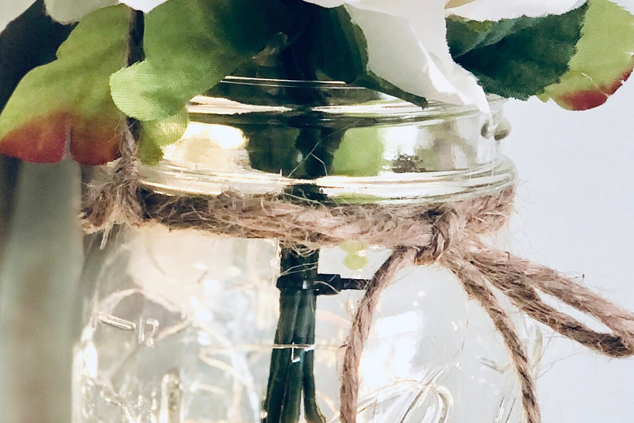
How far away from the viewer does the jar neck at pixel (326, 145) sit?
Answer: I'd estimate 40.9cm.
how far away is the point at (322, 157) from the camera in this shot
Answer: I'd say 41.0cm.
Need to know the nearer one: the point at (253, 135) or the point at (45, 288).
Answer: That would be the point at (253, 135).
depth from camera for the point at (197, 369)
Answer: 45.2cm or so.
